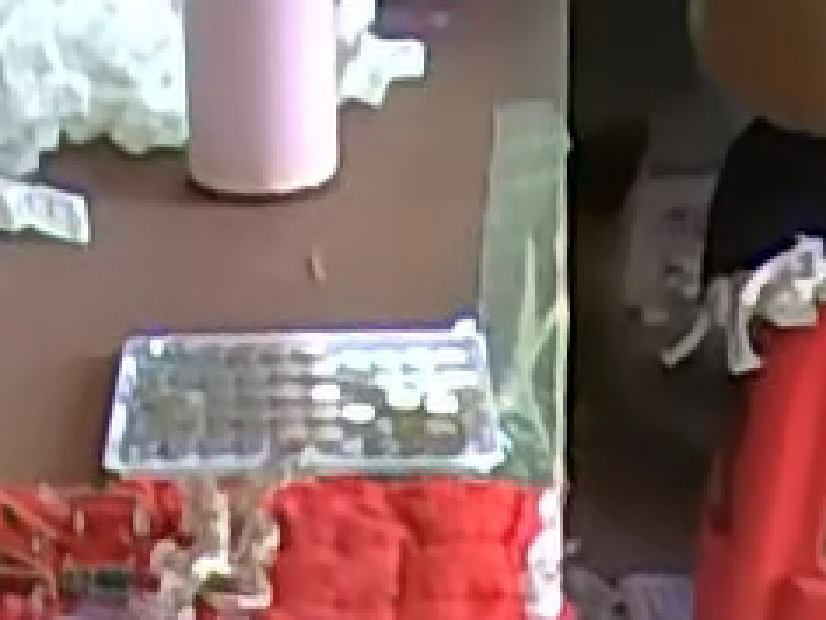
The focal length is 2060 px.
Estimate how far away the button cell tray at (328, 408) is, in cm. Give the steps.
Opposite edges: (109, 401), (496, 396)
Physical span ≈ 13.5 cm
Span in the image = √((496 - 109)² + (401 - 396)²) = 387 px
Distance = focal length × physical span / span in the image = 2060 × 13.5 / 387 = 71.9 cm
